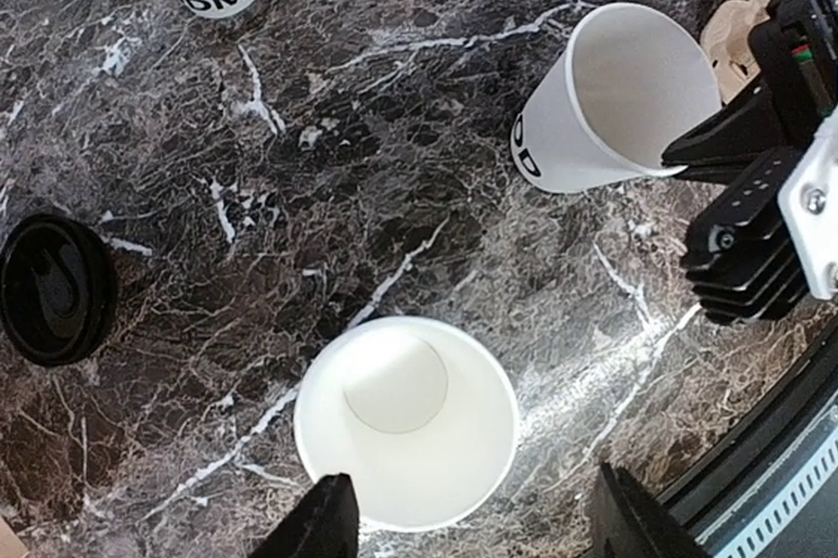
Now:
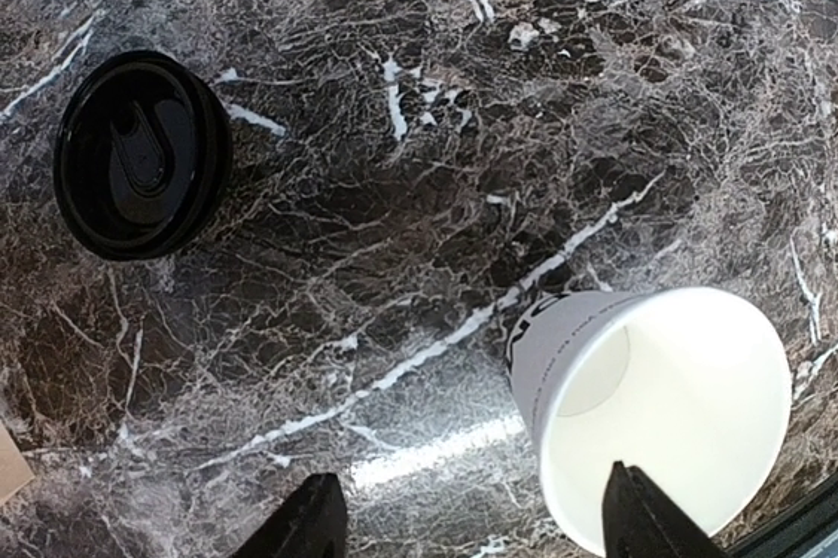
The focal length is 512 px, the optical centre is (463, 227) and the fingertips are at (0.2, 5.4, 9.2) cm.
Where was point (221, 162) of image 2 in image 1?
[107, 283]
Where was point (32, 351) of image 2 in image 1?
[10, 449]
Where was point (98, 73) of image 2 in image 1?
[14, 234]
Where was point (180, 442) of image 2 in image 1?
[128, 500]
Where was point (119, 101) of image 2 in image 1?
[34, 251]
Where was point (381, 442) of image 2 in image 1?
[269, 475]
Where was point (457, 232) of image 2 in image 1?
[286, 303]
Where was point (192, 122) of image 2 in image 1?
[81, 258]
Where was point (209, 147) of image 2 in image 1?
[93, 274]
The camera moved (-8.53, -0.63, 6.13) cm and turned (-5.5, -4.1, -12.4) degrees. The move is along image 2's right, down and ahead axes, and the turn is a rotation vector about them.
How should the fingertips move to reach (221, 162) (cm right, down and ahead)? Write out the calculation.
Same point in image 1: (107, 283)
Lens distortion: too large to triangulate
Depth by eye ≈ 19.3 cm
Right of the camera ≈ -10.0 cm
Down from the camera ≈ -2.6 cm
Offset = (right, down, depth) - fingertips = (-10.0, -2.6, 19.3) - (0.2, 5.4, 9.2) = (-10.2, -8.0, 10.1) cm
Would the fingertips close on that exact spot? no
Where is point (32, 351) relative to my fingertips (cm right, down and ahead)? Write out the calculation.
Same point in image 1: (10, 449)
Lens distortion: too large to triangulate
Depth by eye ≈ 20.5 cm
Right of the camera ≈ -23.7 cm
Down from the camera ≈ 6.9 cm
Offset = (right, down, depth) - fingertips = (-23.7, 6.9, 20.5) - (0.2, 5.4, 9.2) = (-23.9, 1.5, 11.3) cm
Would the fingertips close on that exact spot? no
